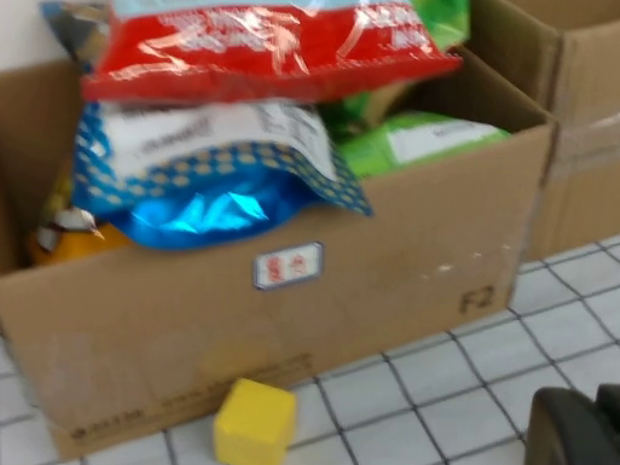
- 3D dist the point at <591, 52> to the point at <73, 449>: 373 mm
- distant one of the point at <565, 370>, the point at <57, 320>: The point at <565, 370>
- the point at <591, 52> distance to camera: 424 mm
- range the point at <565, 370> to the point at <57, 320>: 314 mm
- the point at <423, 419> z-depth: 444 mm
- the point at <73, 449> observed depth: 417 mm
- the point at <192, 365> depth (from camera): 407 mm
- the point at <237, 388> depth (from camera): 417 mm
